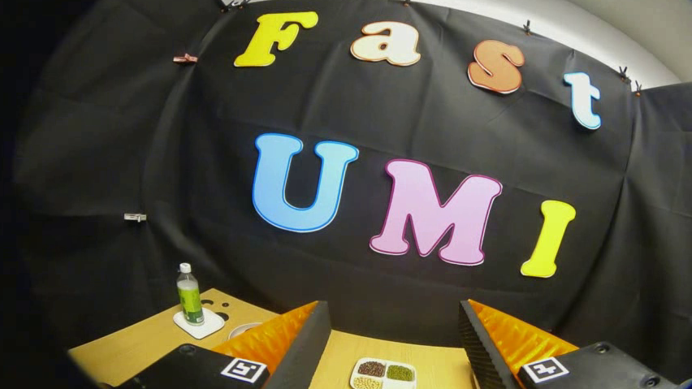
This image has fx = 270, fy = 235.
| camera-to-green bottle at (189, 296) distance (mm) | 593 |
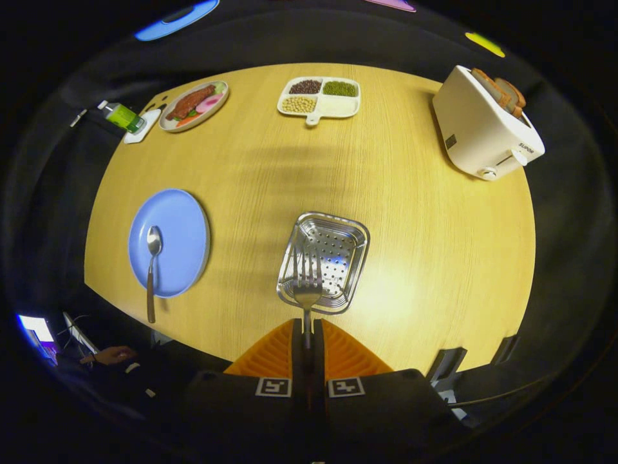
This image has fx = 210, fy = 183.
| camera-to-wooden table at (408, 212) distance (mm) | 287 |
